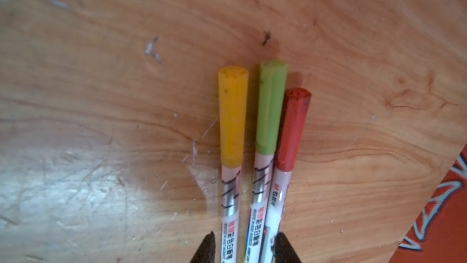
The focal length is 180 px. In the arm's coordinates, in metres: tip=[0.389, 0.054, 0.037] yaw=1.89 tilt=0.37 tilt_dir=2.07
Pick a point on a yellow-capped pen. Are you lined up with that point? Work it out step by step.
Yellow-capped pen: at (230, 207)
Where the gripper would land: (236, 228)
Error right in the image ≈ -0.004 m
Error up in the image ≈ 0.017 m
Image right, in the arm's axes = (cos(yaw), sin(yaw)) = (cos(1.89), sin(1.89)) = (-0.314, 0.949)
Image up, in the arm's axes = (-sin(yaw), cos(yaw)) = (-0.949, -0.314)
Move = error right × image right + error up × image up = -0.004 × (-0.314, 0.949) + 0.017 × (-0.949, -0.314) = (-0.015, -0.009) m
Goal = tip + move = (0.389, 0.054) + (-0.015, -0.009) = (0.374, 0.045) m
Length of the move = √((-0.015)² + (-0.009)²) = 0.017 m
Lined up (within 0.02 m)? 0.017 < 0.02, so yes
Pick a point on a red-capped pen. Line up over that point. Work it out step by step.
Red-capped pen: at (280, 196)
Where the gripper would land: (236, 228)
Error right in the image ≈ 0.028 m
Error up in the image ≈ 0.013 m
Image right, in the arm's axes = (cos(yaw), sin(yaw)) = (cos(1.89), sin(1.89)) = (-0.314, 0.949)
Image up, in the arm's axes = (-sin(yaw), cos(yaw)) = (-0.949, -0.314)
Move = error right × image right + error up × image up = 0.028 × (-0.314, 0.949) + 0.013 × (-0.949, -0.314) = (-0.021, 0.022) m
Goal = tip + move = (0.389, 0.054) + (-0.021, 0.022) = (0.368, 0.076) m
Length of the move = √((-0.021)² + 0.022²) = 0.030 m
Lined up before moving (within 0.02 m)? 0.030 ≥ 0.02, so no
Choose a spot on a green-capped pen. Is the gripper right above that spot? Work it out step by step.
Green-capped pen: at (262, 201)
Where the gripper would land: (236, 228)
Error right in the image ≈ 0.016 m
Error up in the image ≈ 0.011 m
Image right, in the arm's axes = (cos(yaw), sin(yaw)) = (cos(1.89), sin(1.89)) = (-0.314, 0.949)
Image up, in the arm's axes = (-sin(yaw), cos(yaw)) = (-0.949, -0.314)
Move = error right × image right + error up × image up = 0.016 × (-0.314, 0.949) + 0.011 × (-0.949, -0.314) = (-0.015, 0.012) m
Goal = tip + move = (0.389, 0.054) + (-0.015, 0.012) = (0.374, 0.066) m
Length of the move = √((-0.015)² + 0.012²) = 0.019 m
Lined up (within 0.02 m)? 0.019 < 0.02, so yes
